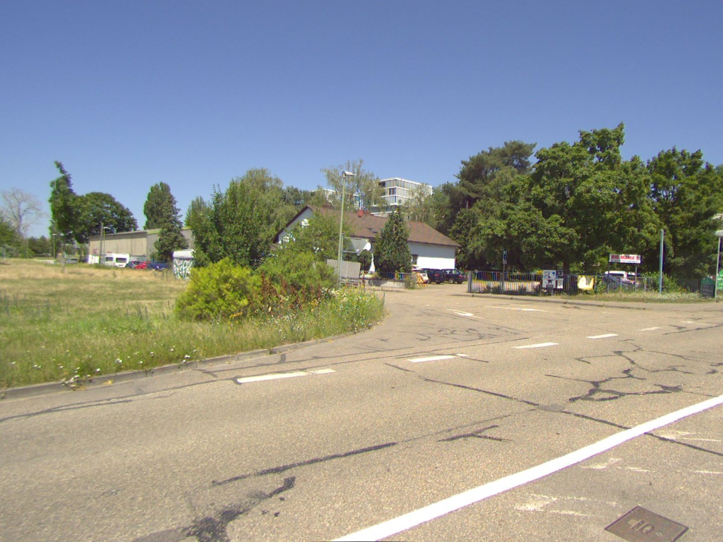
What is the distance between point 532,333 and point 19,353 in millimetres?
10477

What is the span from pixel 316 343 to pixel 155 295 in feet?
31.4

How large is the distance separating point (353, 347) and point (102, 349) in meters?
4.26

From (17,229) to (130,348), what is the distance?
241ft

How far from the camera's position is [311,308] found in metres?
11.2

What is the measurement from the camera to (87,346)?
6773 mm

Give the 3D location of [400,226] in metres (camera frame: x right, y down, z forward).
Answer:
(3.10, -3.37, 35.17)

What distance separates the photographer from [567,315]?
626 inches

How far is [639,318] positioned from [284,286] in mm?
12348

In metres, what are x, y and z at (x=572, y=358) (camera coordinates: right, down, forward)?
(3.86, 1.54, 8.12)

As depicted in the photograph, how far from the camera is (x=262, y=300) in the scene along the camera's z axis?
10.8m

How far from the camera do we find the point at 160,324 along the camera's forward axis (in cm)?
896

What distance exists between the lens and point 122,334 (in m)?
7.92

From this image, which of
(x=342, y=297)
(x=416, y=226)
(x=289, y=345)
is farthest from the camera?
(x=416, y=226)

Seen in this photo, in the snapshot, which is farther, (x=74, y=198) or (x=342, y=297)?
(x=74, y=198)

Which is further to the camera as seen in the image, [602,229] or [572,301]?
[602,229]

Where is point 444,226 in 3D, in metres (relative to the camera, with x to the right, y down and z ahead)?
(13.29, -6.82, 71.19)

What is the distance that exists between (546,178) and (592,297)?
726cm

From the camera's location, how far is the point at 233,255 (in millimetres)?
13242

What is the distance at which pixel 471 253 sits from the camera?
62.3m

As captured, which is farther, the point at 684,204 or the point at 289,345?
the point at 684,204

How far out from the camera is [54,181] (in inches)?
1047

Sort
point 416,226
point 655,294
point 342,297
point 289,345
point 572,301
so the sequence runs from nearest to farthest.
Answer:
point 289,345 → point 342,297 → point 572,301 → point 655,294 → point 416,226
